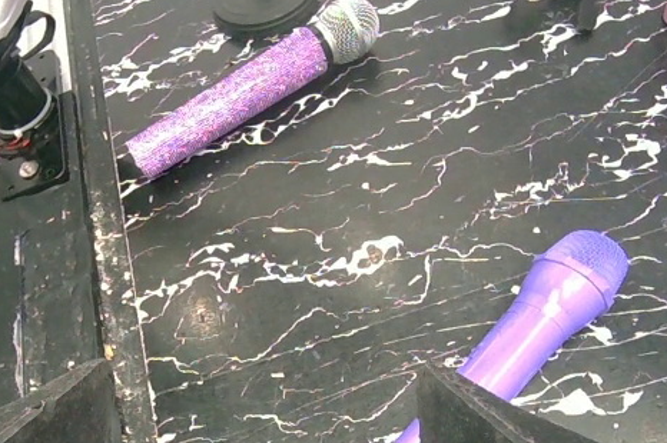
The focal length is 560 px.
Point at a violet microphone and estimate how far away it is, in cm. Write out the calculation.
Location: (341, 36)
Opposite edges: (119, 161), (375, 12)
Size in pixels = sqrt((375 - 119)^2 + (161 - 12)^2) = 296 px
Real size ≈ 25.6 cm
Distance from the camera = focal length * real size / size in pixels = 560 * 25.6 / 296 = 48.4 cm
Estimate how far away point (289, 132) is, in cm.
47.7
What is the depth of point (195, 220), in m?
0.457
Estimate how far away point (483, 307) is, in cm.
36.5
